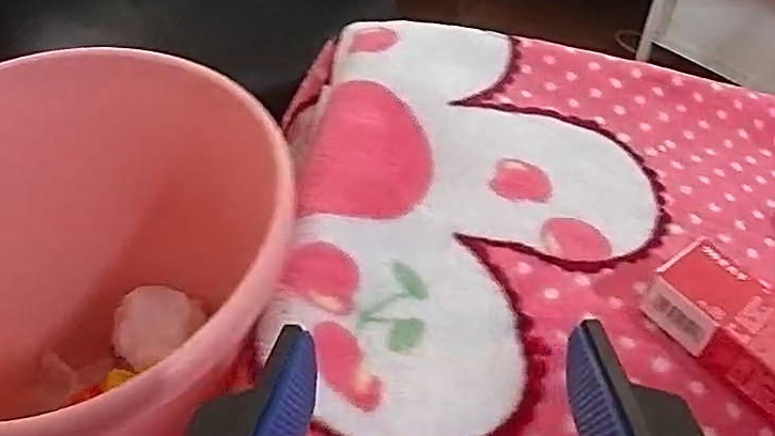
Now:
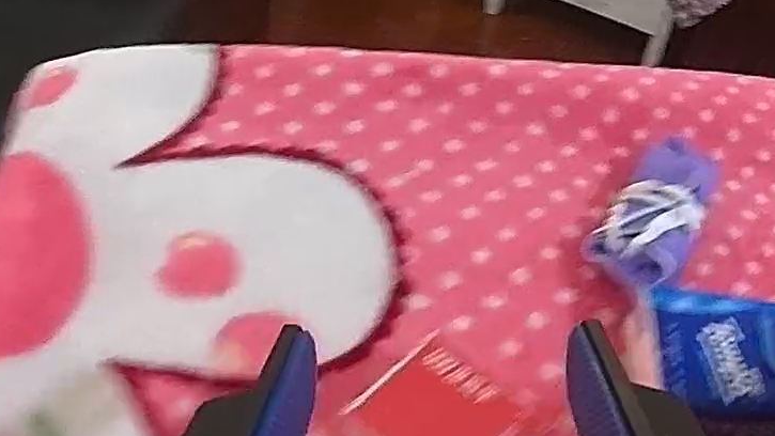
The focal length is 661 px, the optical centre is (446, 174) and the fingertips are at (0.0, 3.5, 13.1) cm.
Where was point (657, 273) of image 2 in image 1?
out of view
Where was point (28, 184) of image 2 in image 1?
[375, 103]
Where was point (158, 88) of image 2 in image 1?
[469, 56]
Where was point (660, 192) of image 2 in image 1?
out of view
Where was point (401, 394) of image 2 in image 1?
[689, 267]
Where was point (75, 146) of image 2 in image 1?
[408, 85]
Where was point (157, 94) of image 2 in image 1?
[468, 60]
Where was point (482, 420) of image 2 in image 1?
[742, 290]
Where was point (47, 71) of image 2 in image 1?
[362, 28]
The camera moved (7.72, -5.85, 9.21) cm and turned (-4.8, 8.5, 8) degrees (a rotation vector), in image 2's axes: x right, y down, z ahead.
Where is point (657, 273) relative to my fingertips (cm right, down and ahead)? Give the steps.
Match in image 1: out of view, so can't triangulate
Depth: about 24.0 cm
Right of the camera: about 8.0 cm
Down from the camera: about 3.8 cm
Offset = (right, down, depth) - fingertips = (8.0, 3.8, 24.0) - (0.0, 3.5, 13.1) = (8.0, 0.3, 10.9) cm
Between the fingers? no
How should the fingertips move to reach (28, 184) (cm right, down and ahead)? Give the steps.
Match in image 1: (375, 103)
Lens distortion: too large to triangulate
Depth: about 22.9 cm
Right of the camera: about -17.0 cm
Down from the camera: about 0.4 cm
Offset = (right, down, depth) - fingertips = (-17.0, 0.4, 22.9) - (0.0, 3.5, 13.1) = (-17.0, -3.1, 9.8) cm
Between the fingers? no
